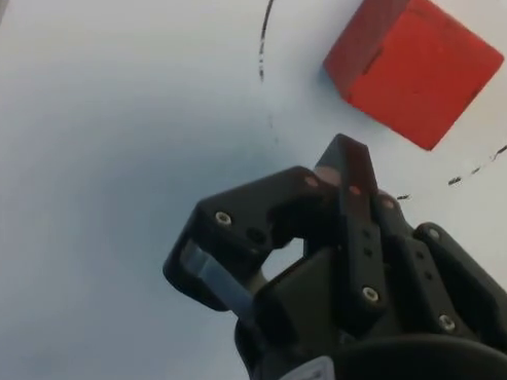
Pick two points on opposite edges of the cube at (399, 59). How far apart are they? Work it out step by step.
Real span ≈ 6.8 cm
Opposite edges: (348, 22), (466, 108)
Span in the image = √((466 − 348)² + (108 − 22)²) = 146 px
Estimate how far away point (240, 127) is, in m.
0.321
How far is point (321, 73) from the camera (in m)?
0.309
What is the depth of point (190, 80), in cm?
30.4
